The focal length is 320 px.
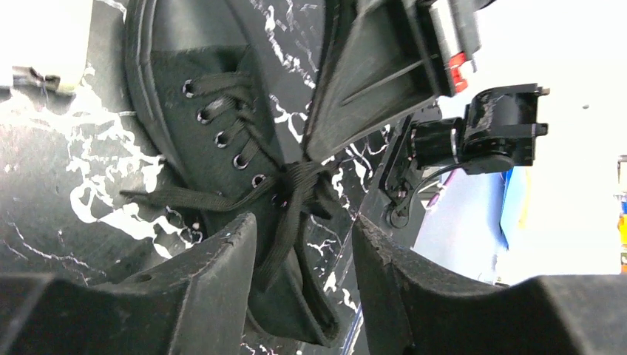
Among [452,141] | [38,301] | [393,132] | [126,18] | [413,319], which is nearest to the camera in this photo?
[38,301]

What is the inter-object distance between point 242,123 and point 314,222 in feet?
0.464

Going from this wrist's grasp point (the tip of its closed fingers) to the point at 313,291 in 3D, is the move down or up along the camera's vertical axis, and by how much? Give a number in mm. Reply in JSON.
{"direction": "down", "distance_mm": 60}

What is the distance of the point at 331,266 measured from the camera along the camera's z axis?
31.8 cm

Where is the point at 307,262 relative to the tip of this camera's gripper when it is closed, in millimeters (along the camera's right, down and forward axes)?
(2, 39, 74)

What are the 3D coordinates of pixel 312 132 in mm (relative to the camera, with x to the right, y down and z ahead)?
(3, -27, 178)

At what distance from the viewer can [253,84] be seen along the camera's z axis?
0.213 metres

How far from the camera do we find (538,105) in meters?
0.322

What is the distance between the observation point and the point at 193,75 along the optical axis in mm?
174

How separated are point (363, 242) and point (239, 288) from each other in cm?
4.7

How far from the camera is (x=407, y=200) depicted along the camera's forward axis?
41.5 centimetres

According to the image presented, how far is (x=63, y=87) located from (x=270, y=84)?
5.81 inches

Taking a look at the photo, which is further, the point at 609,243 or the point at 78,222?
the point at 609,243

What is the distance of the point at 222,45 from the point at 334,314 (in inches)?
7.61

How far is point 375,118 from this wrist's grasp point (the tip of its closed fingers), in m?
0.077

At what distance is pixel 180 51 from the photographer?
16.9 centimetres

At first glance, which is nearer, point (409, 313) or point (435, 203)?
point (409, 313)

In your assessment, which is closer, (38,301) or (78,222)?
(38,301)

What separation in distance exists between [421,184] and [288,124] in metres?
0.234

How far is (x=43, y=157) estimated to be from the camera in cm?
16.3

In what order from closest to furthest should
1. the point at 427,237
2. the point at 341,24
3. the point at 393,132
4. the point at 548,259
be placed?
1. the point at 341,24
2. the point at 393,132
3. the point at 427,237
4. the point at 548,259

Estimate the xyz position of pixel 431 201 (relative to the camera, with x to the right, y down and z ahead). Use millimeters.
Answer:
(188, 32, 484)

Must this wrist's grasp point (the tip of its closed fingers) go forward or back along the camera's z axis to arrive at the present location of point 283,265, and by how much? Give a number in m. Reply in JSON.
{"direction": "forward", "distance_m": 0.043}

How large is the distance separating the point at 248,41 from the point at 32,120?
0.128 m

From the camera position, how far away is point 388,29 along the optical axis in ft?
0.544

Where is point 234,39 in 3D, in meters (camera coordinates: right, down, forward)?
(-0.046, -0.088, 0.199)

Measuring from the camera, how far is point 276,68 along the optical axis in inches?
10.84
